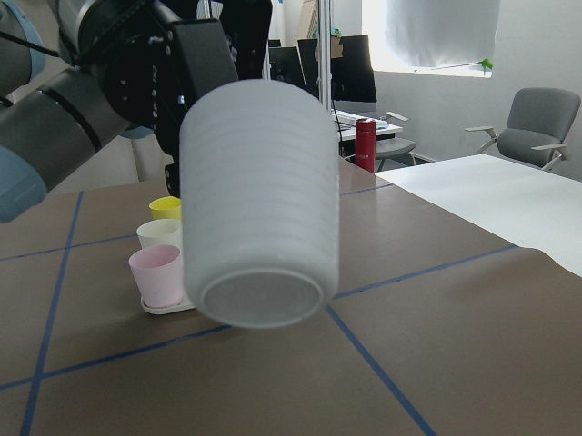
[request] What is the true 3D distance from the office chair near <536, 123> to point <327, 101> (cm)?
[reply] Somewhere around 167.1 cm.
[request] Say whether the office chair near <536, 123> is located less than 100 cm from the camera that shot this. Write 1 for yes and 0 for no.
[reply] 0
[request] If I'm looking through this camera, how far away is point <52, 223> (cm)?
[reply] About 100.7 cm from the camera.
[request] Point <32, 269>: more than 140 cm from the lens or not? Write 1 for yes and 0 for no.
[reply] 0
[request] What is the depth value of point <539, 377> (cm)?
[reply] That's 49.0 cm.
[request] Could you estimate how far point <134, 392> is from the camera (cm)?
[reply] It's 50.4 cm away.
